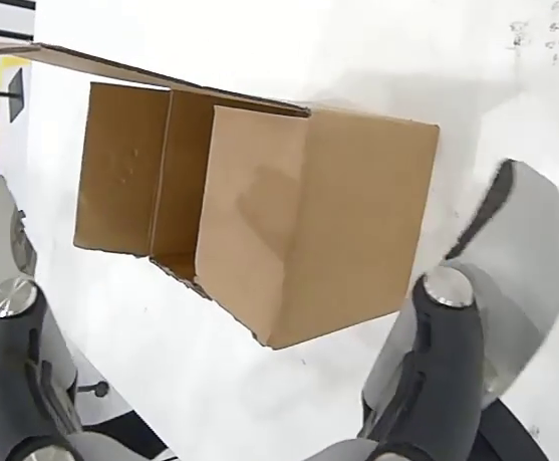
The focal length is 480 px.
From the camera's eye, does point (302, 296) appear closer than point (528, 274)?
No

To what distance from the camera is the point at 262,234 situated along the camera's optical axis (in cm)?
16.0

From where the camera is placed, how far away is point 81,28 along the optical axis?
43.9 cm

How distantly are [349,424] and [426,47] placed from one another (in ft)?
0.571

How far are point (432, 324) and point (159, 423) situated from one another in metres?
0.337

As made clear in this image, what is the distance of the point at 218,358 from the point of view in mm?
315

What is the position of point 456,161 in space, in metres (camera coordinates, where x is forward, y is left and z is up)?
(0.192, -0.067, 0.026)

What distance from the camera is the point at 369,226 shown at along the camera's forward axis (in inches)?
6.99

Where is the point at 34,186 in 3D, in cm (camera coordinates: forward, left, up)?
(54.8, 29.8, 4.8)

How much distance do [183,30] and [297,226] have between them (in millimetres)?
228

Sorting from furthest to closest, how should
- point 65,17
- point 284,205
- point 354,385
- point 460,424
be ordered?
point 65,17
point 354,385
point 284,205
point 460,424

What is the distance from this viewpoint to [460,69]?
0.610 feet

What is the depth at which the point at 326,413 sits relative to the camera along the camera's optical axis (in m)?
0.252

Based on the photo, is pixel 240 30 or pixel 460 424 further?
pixel 240 30

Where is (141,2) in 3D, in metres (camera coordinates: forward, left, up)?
(0.356, 0.116, 0.179)

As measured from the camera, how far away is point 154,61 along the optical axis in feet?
1.142

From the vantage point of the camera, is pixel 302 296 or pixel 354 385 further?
pixel 354 385

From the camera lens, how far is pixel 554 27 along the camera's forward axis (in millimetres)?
160

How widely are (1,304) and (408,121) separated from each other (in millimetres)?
152

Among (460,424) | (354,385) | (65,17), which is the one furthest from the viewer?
(65,17)

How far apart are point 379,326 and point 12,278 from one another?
16.5 centimetres

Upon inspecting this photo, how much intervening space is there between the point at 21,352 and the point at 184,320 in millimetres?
267

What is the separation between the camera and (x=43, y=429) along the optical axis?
6.8 centimetres
